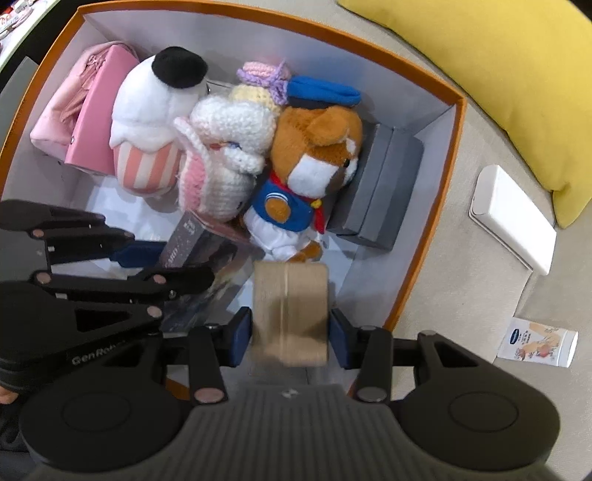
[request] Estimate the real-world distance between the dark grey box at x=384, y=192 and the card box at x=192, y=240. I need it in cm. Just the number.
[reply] 11.1
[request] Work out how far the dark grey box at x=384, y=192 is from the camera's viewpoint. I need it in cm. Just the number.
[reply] 14.8
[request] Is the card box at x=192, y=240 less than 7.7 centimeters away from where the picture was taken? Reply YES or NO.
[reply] NO
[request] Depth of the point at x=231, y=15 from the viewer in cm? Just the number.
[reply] 11.5
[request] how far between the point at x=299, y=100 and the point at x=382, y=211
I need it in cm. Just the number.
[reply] 7.8
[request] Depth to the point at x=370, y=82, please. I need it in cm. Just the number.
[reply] 13.9
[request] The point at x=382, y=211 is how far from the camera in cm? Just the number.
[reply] 14.9
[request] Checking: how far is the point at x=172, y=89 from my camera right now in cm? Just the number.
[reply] 13.3
